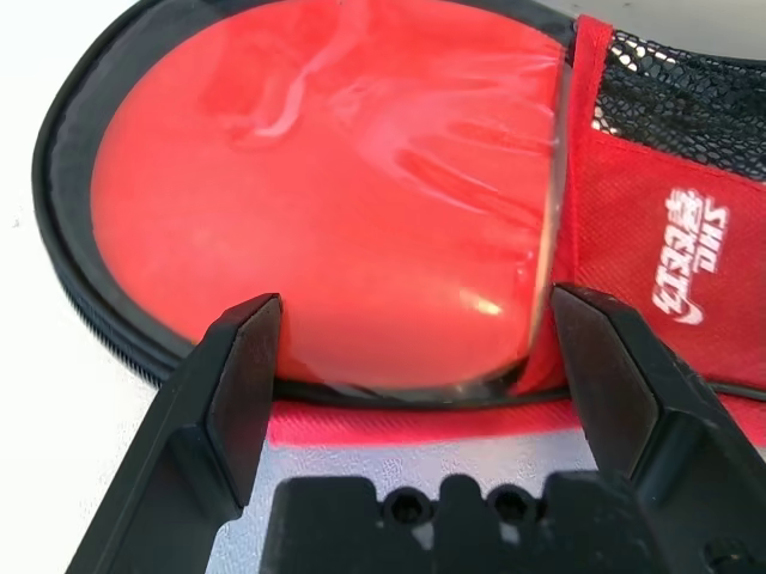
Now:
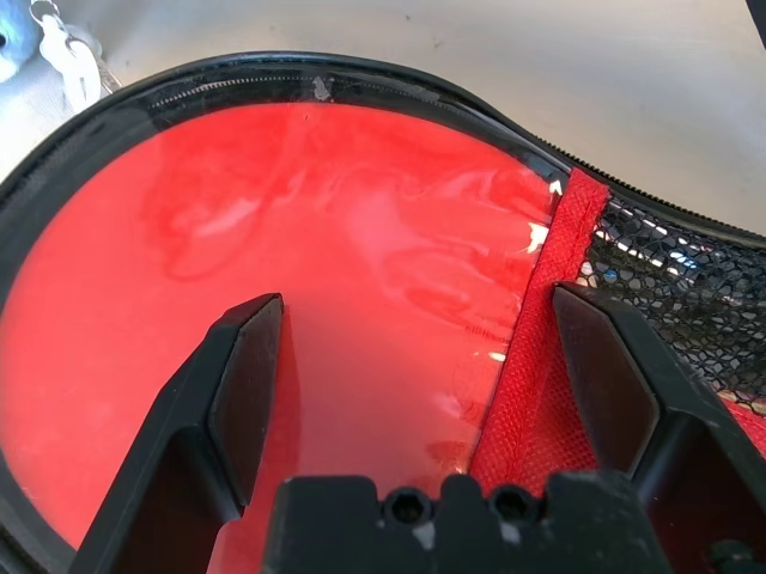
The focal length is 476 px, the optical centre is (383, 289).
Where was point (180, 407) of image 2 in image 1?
on the gripper
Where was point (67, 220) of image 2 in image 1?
out of view
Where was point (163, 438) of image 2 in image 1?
on the gripper
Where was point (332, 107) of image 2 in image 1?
out of view
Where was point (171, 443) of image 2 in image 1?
on the gripper
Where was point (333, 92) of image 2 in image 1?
out of view
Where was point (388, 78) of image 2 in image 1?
out of view
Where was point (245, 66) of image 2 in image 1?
out of view
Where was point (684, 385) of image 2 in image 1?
on the gripper
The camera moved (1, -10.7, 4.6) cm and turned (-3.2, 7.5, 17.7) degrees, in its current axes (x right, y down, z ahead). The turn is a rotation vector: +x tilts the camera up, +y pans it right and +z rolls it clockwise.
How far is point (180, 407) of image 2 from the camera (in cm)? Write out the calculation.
Same point in image 1: it moves with the camera, so can't triangulate
Depth ~ 7.8 cm
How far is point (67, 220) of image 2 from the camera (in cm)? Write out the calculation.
Same point in image 1: out of view, so can't triangulate
Depth ~ 13.6 cm
